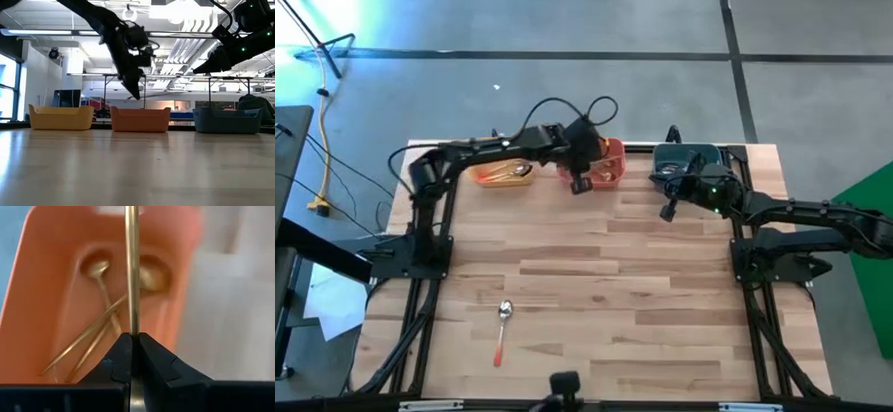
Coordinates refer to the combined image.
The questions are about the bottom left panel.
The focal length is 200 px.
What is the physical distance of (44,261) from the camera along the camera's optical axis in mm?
184

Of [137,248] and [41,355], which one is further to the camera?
[41,355]

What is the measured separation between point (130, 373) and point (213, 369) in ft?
0.53

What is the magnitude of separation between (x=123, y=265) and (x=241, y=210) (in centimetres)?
13.4

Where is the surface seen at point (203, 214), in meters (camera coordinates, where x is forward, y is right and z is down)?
(0.222, 0.070, -0.101)

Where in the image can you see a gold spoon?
[131, 263]

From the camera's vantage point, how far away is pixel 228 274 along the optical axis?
21.2cm

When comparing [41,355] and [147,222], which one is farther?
[41,355]

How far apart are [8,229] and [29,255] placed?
4.668 feet

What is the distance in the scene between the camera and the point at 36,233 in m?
0.17

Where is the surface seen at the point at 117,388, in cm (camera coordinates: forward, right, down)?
(3.4, -0.4, 1.4)

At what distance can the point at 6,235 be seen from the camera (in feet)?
4.10

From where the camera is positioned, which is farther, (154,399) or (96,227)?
(96,227)

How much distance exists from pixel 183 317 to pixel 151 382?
14.7 cm

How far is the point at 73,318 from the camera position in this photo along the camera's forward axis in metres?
0.22

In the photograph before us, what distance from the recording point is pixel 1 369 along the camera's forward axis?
0.501 feet

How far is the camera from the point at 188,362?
206 millimetres

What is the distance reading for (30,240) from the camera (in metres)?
0.16
